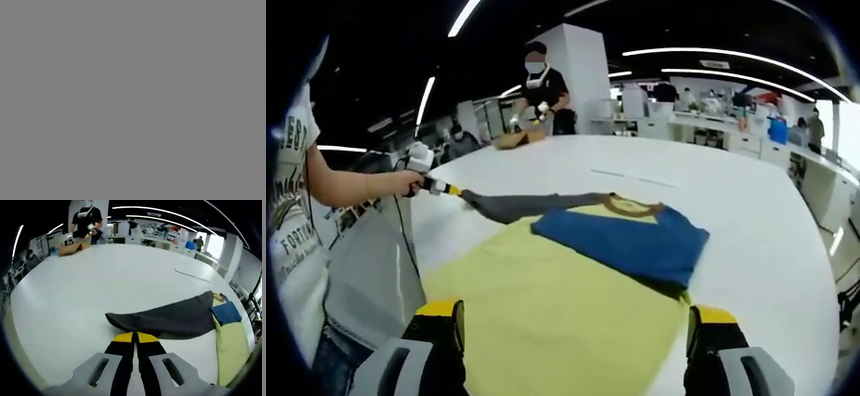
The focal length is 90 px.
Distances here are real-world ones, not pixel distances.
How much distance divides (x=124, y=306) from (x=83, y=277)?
0.24 metres

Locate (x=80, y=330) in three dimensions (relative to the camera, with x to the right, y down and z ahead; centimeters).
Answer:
(-12.3, 7.8, 16.0)

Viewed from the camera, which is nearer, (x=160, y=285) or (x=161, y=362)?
(x=161, y=362)

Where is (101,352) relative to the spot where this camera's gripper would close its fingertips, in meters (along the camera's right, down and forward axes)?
(-0.060, 0.057, 0.010)

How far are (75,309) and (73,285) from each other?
133mm

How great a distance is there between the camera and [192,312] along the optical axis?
0.22 meters

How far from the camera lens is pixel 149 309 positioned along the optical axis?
226mm

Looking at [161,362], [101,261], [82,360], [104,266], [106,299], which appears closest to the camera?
[161,362]

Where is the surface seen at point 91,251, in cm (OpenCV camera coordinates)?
(-41.0, -42.5, 67.1)

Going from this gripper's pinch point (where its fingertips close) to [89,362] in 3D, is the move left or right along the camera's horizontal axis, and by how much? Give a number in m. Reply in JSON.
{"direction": "left", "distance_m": 0.032}

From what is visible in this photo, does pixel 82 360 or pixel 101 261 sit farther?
pixel 101 261

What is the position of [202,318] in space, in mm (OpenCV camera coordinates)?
(206, 67, 202)

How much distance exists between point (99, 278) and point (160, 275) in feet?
0.85

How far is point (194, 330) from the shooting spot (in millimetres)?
174

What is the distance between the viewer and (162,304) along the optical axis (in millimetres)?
243

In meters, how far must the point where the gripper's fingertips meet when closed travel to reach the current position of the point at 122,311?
0.10

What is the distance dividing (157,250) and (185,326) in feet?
2.71

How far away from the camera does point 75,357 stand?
0.11 metres

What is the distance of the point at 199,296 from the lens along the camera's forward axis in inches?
11.16

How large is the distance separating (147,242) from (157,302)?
480.4 cm

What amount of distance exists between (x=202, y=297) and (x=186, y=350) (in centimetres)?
24.7

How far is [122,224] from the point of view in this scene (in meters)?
1.68

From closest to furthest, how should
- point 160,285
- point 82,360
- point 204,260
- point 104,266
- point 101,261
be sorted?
point 82,360 < point 160,285 < point 104,266 < point 101,261 < point 204,260

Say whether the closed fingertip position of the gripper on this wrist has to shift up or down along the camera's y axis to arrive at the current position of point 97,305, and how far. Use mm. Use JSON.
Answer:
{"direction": "up", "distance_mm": 26}

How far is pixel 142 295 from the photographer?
0.26 metres

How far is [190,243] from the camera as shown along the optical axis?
175.0 centimetres

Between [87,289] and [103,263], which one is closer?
[87,289]
